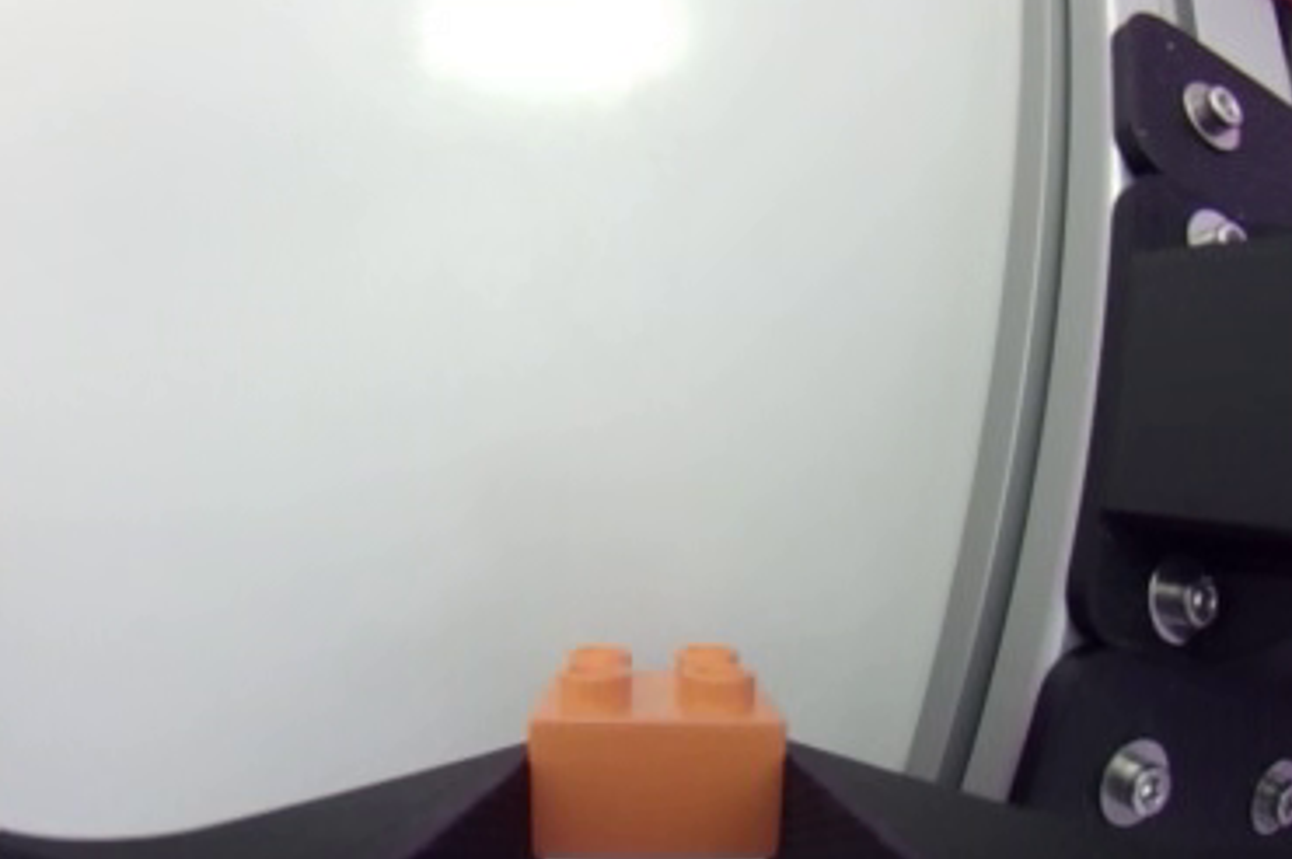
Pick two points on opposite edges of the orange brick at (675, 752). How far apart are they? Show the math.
Physical span: about 3.1 cm
Endpoints: (529, 752), (783, 752)
Apparent span = 783 - 529 = 254 px
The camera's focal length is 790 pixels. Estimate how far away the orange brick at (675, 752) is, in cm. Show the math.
Distance from the camera = focal length * physical span / apparent span = 790 * 3.1 / 254 = 9.6 cm
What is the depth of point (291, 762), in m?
0.14
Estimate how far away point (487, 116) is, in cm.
13.8
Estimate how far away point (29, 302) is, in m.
0.13
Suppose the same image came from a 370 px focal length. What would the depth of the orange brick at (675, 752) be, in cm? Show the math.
Distance from the camera = focal length * physical span / apparent span = 370 * 3.1 / 254 = 4.5 cm
